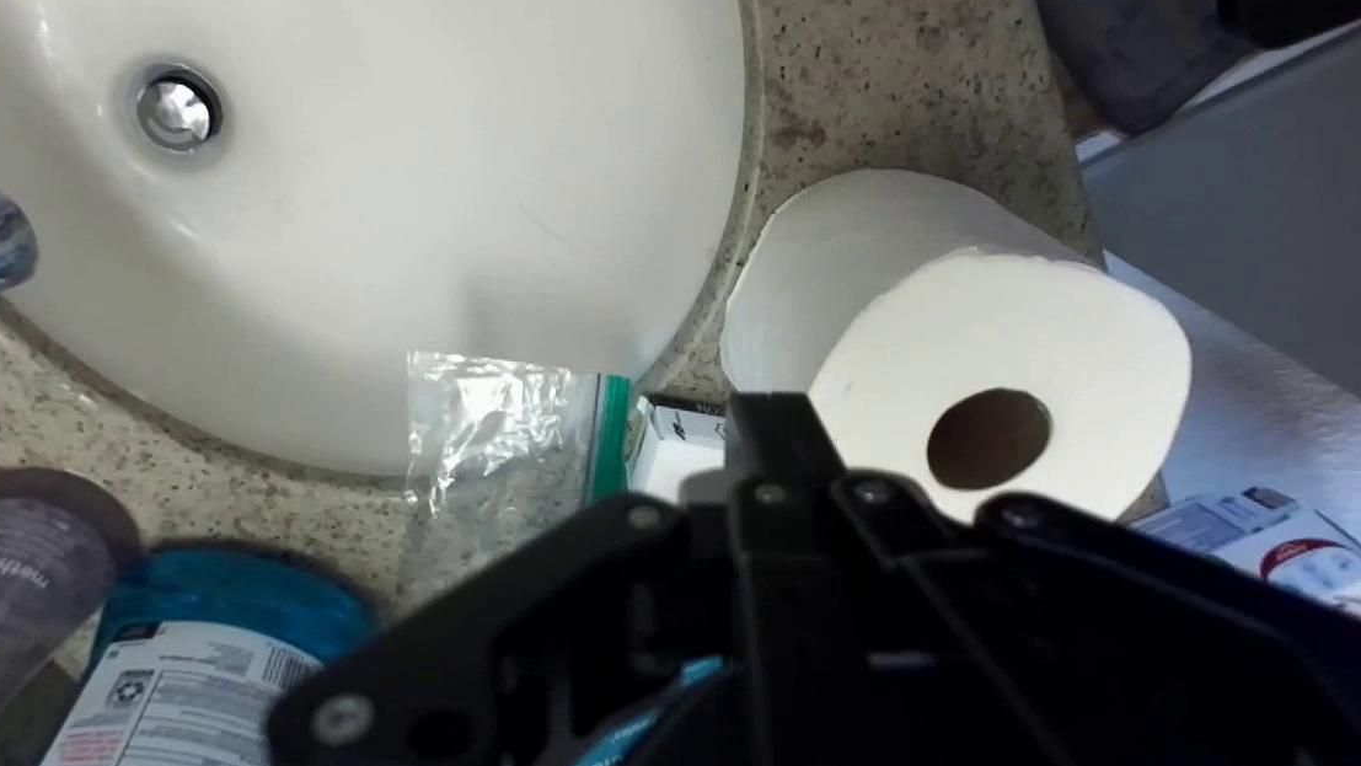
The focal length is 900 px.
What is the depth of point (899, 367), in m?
0.29
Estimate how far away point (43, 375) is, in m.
0.40
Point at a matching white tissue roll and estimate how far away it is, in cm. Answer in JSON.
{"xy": [991, 368], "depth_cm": 29.4}
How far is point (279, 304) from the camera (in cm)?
51.3
